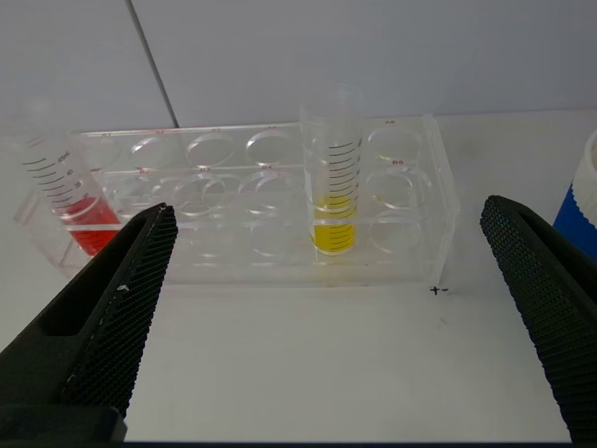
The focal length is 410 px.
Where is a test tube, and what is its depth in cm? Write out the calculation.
Pixel: (334, 207)
Edges: (304, 169), (359, 169)
Size in the image = 359 - 304 = 55 px
Physical size: about 2.7 cm
Depth = focal length * physical size / size in the image = 410 * 2.7 / 55 = 20.1 cm
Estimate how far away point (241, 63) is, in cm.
32.7
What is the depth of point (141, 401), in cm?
22.2
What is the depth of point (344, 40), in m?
0.310
